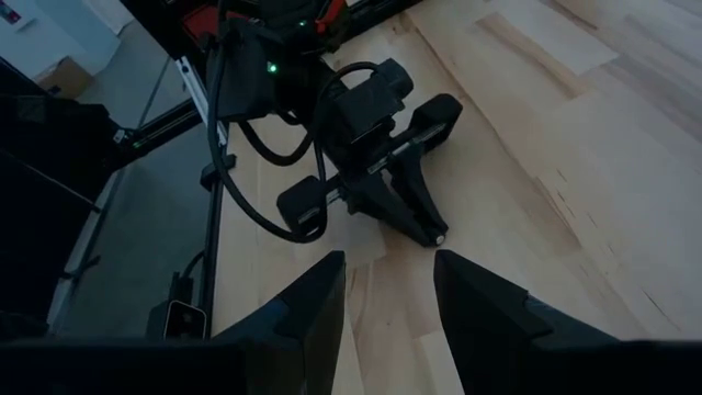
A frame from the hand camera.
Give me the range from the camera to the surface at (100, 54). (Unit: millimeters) About 4434mm.
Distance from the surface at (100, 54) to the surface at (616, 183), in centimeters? About 566cm.
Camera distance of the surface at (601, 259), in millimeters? About 243mm.
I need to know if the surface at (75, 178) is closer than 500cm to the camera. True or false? True.
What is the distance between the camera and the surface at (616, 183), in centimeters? About 27cm.
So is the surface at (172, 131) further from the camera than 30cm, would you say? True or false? True.
